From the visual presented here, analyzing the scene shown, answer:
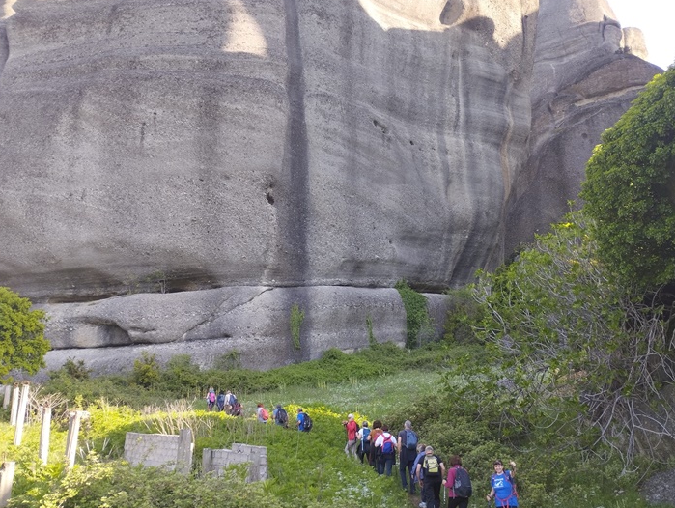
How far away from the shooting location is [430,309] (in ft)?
86.5

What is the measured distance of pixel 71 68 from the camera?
2456cm

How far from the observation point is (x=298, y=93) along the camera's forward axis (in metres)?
24.8

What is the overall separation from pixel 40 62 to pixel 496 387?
844 inches

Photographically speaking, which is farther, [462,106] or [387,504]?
[462,106]

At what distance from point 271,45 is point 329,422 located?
1584cm

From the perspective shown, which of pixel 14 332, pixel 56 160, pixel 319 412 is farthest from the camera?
pixel 56 160

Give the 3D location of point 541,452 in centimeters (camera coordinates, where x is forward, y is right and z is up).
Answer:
(1017, 302, -294)

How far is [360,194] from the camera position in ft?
82.9

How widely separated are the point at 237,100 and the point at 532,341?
15252 millimetres

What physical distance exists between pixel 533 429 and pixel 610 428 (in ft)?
4.59

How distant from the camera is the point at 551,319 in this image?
11196 mm

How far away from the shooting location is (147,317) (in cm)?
2179

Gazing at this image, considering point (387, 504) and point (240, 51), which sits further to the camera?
point (240, 51)

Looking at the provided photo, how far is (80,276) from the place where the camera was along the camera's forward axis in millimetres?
23361

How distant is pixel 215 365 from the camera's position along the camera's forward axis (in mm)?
20935

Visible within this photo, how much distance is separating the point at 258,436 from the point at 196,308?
1085 centimetres

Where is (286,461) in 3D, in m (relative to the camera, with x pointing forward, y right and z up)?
(10.13, -0.75, -3.03)

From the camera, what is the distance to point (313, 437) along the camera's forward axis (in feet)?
38.9

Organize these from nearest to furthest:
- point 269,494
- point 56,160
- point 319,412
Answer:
point 269,494, point 319,412, point 56,160

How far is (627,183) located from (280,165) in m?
15.7

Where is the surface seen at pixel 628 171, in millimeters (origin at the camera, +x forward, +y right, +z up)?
(9066, 3842, 1091)

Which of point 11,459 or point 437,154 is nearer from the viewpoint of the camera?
point 11,459
